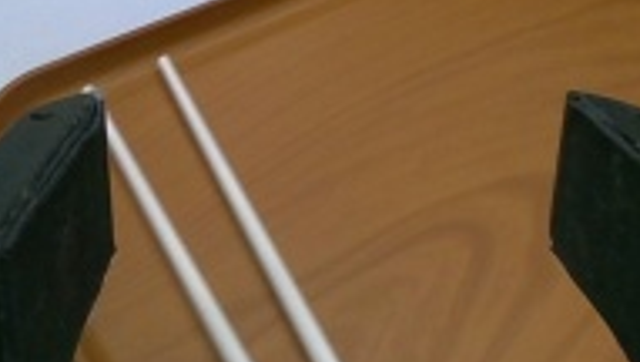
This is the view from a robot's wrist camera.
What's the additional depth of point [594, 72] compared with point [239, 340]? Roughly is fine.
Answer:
8 centimeters
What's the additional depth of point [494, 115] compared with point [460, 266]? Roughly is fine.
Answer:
4 centimeters
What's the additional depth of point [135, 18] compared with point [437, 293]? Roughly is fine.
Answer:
6 centimeters
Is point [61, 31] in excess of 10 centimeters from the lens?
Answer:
yes
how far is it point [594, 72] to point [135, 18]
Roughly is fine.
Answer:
18 centimeters
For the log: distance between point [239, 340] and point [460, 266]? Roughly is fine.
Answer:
7 centimeters
